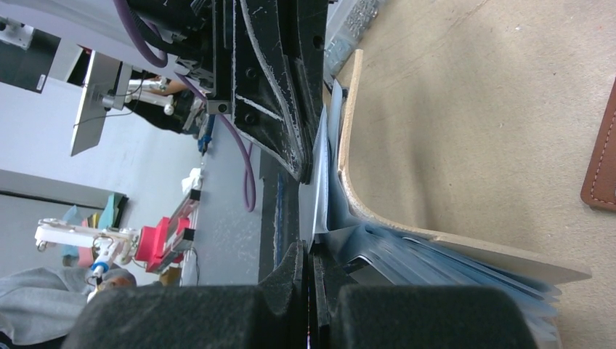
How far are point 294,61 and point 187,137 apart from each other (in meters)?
2.978

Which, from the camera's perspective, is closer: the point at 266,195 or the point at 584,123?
the point at 584,123

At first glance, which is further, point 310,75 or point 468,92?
point 468,92

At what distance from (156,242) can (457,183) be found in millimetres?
1008

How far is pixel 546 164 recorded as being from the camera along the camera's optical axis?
0.540ft

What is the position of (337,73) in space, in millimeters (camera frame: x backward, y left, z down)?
(-382, -29, -127)

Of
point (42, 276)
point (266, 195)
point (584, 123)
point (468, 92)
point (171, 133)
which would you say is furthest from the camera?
point (171, 133)

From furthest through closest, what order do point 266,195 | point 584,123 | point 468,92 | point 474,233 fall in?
1. point 266,195
2. point 468,92
3. point 474,233
4. point 584,123

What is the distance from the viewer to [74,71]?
8.258ft

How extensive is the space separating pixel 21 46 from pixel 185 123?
2.622 ft

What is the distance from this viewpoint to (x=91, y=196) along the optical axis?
8.032ft

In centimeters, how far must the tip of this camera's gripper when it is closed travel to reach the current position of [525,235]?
11.6

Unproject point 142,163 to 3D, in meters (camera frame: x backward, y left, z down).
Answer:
(-2.693, 1.466, -0.121)

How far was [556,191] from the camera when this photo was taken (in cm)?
15.8

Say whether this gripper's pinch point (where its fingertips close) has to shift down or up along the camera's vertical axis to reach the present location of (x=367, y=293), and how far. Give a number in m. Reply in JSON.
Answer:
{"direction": "up", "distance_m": 0.024}

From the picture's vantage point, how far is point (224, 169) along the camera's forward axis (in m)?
0.696

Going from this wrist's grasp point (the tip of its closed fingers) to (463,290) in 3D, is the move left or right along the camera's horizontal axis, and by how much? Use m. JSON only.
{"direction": "right", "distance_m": 0.019}

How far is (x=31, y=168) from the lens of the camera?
226.8 centimetres

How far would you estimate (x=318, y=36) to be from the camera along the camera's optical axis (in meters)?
0.186

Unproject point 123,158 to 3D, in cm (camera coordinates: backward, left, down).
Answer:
(-263.7, 159.7, -16.8)

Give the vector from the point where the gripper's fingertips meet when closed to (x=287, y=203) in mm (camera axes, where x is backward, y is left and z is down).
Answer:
(-256, 31, -3)

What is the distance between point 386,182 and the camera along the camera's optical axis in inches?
10.45

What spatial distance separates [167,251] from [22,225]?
211.6cm

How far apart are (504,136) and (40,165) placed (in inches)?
118.22

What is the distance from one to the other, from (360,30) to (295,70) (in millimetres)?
212

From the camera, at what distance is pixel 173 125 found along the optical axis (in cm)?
181.0

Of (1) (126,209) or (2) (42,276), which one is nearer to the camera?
(2) (42,276)
